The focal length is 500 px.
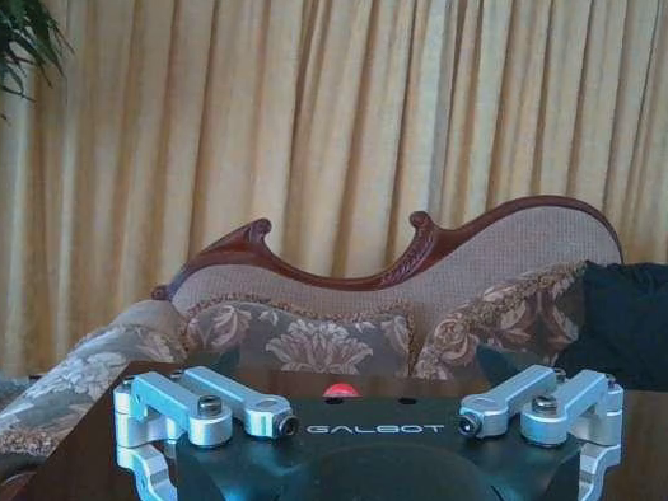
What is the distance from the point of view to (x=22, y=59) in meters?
1.810

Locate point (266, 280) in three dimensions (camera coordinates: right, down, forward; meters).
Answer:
(-0.225, 0.099, 1.683)

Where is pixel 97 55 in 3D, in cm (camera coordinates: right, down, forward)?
(-98.8, -81.7, 206.2)

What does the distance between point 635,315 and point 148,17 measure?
2079 millimetres

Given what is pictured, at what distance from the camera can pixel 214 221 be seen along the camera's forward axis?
2236 mm

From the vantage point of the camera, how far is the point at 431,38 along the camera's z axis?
86.51 inches

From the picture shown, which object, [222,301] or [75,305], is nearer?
[222,301]

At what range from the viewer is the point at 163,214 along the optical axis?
2.195 m

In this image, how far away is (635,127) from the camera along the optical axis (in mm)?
2402

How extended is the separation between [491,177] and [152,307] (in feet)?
5.296

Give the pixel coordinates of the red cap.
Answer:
(340, 389)

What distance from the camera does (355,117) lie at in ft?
7.313

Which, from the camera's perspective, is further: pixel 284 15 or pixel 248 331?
pixel 284 15

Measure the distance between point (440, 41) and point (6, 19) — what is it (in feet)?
5.386

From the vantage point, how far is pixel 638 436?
489 millimetres

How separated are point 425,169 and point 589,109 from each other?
2.869ft

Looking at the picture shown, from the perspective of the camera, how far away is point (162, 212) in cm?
219.5

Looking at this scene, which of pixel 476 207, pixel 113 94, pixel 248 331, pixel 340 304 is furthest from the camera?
pixel 476 207
